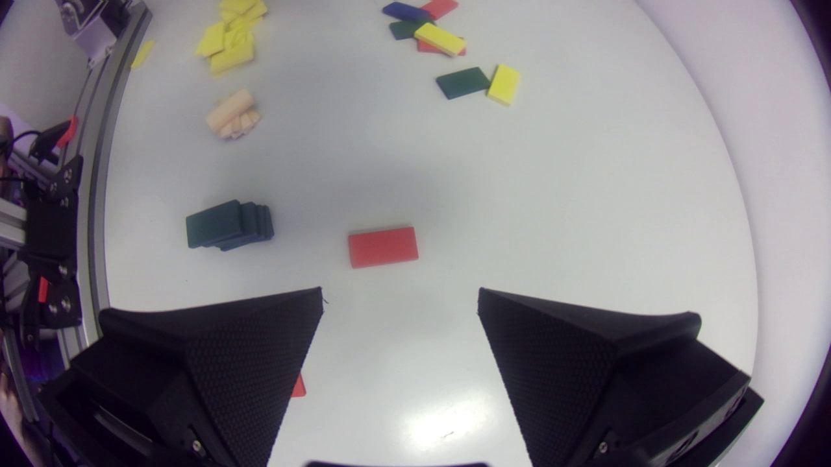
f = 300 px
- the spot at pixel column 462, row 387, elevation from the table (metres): 0.000
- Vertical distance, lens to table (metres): 0.190
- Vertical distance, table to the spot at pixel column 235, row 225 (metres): 0.029
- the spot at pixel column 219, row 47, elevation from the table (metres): 0.025
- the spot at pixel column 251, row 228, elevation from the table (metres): 0.024
